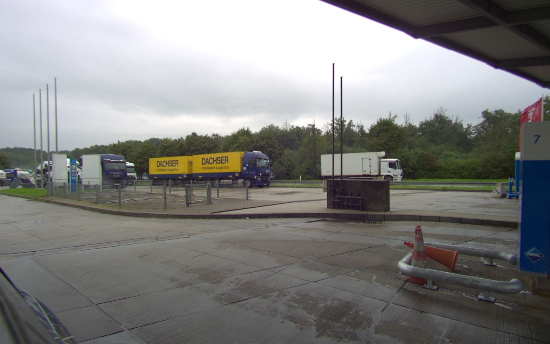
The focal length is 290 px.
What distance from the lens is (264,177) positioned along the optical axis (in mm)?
31169

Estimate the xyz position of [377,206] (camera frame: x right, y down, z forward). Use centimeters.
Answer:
(360, 117, 962)

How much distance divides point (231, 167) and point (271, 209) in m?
22.1

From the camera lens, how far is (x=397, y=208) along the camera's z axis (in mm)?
10893

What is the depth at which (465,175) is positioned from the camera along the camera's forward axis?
3807cm

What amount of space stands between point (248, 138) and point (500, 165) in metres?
39.8

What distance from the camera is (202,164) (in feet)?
115

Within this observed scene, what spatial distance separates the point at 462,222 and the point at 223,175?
89.4 ft

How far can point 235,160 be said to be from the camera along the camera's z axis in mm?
31972

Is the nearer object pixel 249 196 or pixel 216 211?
pixel 216 211

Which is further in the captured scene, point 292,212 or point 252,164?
point 252,164

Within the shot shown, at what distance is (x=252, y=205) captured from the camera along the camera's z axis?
12.5 meters

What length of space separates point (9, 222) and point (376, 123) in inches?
1830

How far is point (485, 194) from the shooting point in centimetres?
1853

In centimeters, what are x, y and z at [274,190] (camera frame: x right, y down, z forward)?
(34, 181, 2700)

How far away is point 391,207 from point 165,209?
27.3 ft

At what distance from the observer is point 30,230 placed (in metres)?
8.00

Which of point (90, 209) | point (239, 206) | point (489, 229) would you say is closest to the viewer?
point (489, 229)

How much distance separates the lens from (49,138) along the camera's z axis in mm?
26859

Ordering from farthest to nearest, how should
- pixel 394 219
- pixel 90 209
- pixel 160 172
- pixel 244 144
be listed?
pixel 244 144, pixel 160 172, pixel 90 209, pixel 394 219

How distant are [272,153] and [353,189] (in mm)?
43619

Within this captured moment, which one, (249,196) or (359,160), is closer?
(249,196)

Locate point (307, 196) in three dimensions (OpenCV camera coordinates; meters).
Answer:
(2.47, 1.65, 18.96)
